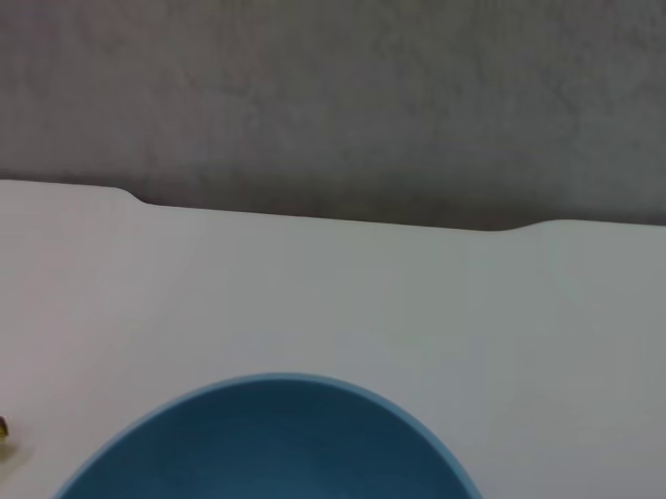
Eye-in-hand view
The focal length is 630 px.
[request] Based on this photo, what's the distance between the point at 537,125 and the point at 46,169 (cm)? No need to be exact.
[reply] 50 cm
[request] Tell me the distance between the camera and the point at 365,113. Answer in cm. No need to be exact.
[reply] 52 cm
[request] Farther one, the point at 174,27 or the point at 97,179?
[reply] the point at 97,179
[request] camera to the point at 0,248 distance pls
Answer in cm. No need to be exact.
[reply] 56 cm
[request] Compare the depth of the point at 537,125 and the point at 46,169; which is closer to the camera?
[reply] the point at 537,125
[request] What depth would a depth sensor at the camera report for the point at 369,134 (cm)? No need to be exact.
[reply] 53 cm
[request] I'd like to know the distance between the point at 365,113 and the point at 0,248. Answer in cm. No need to be exact.
[reply] 34 cm
